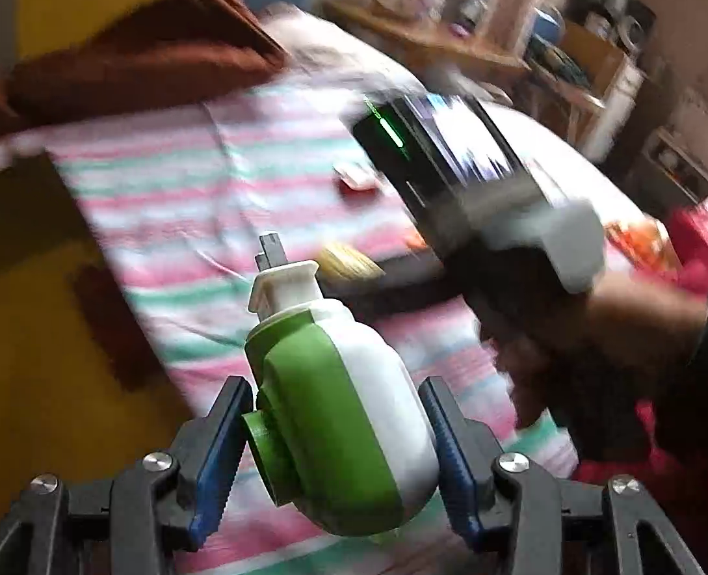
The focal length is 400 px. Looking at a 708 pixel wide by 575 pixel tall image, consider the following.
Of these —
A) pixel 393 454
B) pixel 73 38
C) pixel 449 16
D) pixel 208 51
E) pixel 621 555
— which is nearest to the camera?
pixel 621 555

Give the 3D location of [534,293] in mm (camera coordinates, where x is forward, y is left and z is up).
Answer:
(145, -70, -2)

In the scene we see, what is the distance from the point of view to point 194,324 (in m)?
0.239

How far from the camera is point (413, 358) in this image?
0.868 feet

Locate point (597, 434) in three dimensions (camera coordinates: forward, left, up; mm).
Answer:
(161, -120, -73)

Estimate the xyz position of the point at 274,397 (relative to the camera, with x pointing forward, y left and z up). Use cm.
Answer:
(9.1, 1.8, -2.6)

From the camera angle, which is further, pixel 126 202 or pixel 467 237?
pixel 126 202

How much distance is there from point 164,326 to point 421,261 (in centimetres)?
16.3

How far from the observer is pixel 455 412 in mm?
94

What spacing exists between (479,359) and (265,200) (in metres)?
0.222

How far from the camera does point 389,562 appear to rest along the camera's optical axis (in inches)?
6.70

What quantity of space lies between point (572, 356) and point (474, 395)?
0.336 ft

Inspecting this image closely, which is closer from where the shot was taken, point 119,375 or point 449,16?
point 119,375

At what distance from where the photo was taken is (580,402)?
6.49 inches

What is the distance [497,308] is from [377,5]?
4.084ft

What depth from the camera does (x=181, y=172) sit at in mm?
342

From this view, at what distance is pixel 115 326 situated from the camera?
219 millimetres

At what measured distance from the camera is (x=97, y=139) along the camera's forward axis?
0.348 metres

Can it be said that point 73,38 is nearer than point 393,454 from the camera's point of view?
No

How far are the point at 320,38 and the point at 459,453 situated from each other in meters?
0.771

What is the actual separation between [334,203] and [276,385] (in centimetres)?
29.3

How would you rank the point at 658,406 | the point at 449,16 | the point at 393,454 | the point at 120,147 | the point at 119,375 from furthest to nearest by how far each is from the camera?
the point at 449,16 > the point at 120,147 > the point at 119,375 > the point at 658,406 > the point at 393,454

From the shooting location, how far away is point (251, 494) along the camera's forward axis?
0.583 ft
